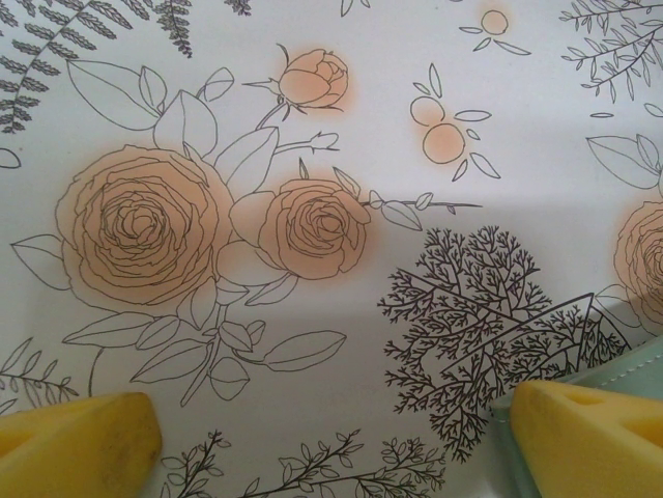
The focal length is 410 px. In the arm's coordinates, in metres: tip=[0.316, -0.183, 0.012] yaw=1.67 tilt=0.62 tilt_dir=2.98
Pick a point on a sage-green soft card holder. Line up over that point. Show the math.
Sage-green soft card holder: at (634, 374)
Spot straight below the gripper: (338, 393)
Error right in the picture ≈ 0.072 m
Error up in the picture ≈ 0.003 m
Picture right, in the arm's axes = (cos(yaw), sin(yaw)) = (cos(1.67), sin(1.67)) = (-0.099, 0.995)
Picture up, in the arm's axes = (-sin(yaw), cos(yaw)) = (-0.995, -0.099)
Move = error right × picture right + error up × picture up = 0.072 × (-0.099, 0.995) + 0.003 × (-0.995, -0.099) = (-0.010, 0.071) m
Goal = tip + move = (0.316, -0.183) + (-0.010, 0.071) = (0.306, -0.112) m
Distance to move = √((-0.010)² + 0.071²) = 0.072 m
Lined up already (within 0.02 m)? 0.072 ≥ 0.02, so no
